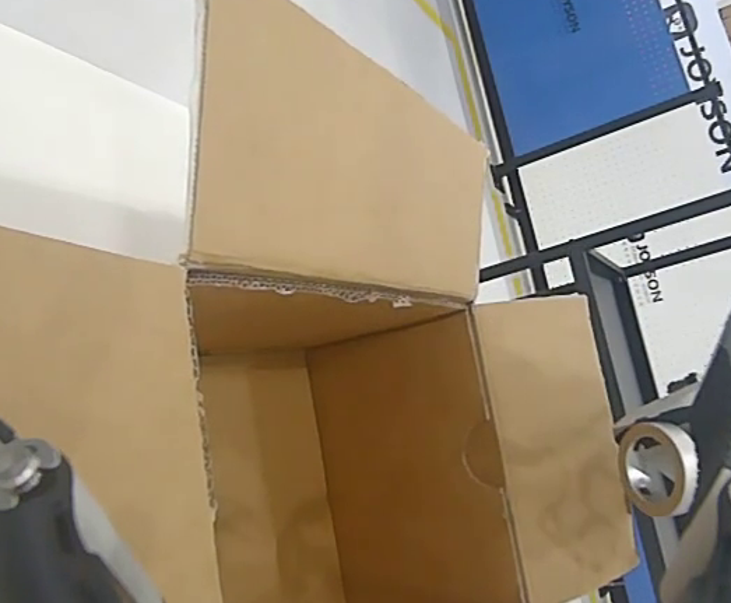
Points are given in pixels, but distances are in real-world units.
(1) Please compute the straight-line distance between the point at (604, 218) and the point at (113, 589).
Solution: 3.340 m
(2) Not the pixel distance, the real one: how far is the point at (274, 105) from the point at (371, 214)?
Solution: 0.092 m
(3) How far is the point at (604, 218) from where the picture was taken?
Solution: 3.170 m
